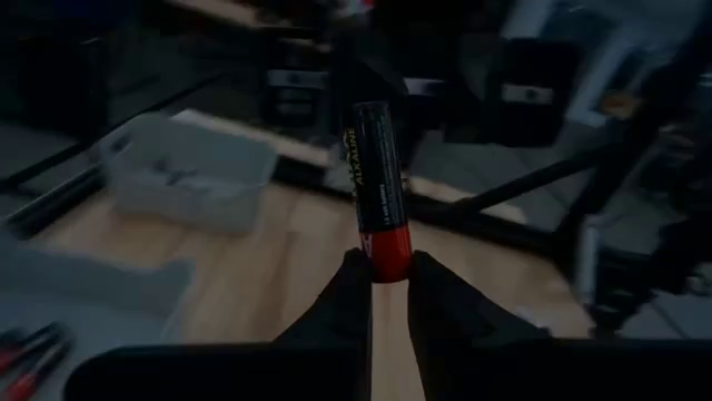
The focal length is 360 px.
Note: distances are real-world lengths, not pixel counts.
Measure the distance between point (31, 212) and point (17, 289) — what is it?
0.099 meters

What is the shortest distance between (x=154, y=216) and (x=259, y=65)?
31.7cm

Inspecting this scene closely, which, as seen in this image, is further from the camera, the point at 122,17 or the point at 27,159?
the point at 122,17

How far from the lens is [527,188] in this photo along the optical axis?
601mm

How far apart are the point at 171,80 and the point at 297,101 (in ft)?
10.424

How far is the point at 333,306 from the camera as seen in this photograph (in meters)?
0.069

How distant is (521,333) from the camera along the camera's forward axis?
59mm

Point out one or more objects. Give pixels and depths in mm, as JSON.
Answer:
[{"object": "black battery", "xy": [376, 167], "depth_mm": 104}]

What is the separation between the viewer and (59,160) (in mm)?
1778

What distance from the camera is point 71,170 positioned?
1.734 metres

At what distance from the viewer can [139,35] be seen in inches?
107.54

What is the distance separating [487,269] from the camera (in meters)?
0.577

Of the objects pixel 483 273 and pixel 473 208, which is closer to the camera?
pixel 483 273

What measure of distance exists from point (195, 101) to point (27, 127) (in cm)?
104.9

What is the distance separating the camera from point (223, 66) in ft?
10.744

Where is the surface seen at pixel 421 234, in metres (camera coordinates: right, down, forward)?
(0.105, 0.051, 0.604)

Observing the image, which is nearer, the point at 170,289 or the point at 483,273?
the point at 170,289

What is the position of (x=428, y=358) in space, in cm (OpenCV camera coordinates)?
(1.6, 3.4, 7.9)
